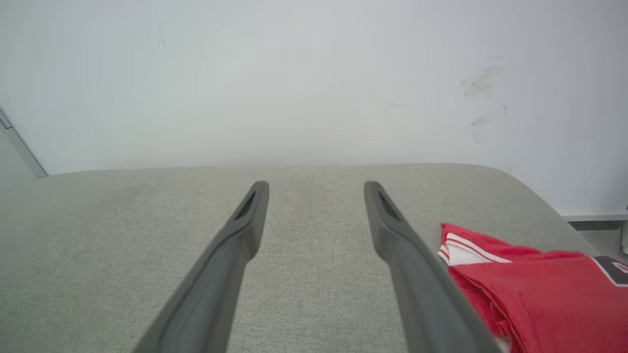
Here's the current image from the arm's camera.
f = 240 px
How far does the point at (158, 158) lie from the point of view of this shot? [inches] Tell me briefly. The depth is 28.7 inches.
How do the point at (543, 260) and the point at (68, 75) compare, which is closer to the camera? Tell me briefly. Should be the point at (543, 260).
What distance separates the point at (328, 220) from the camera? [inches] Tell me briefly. It's roughly 12.8 inches from the lens.
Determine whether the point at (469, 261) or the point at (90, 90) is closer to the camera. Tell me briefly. That would be the point at (469, 261).
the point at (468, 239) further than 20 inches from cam no
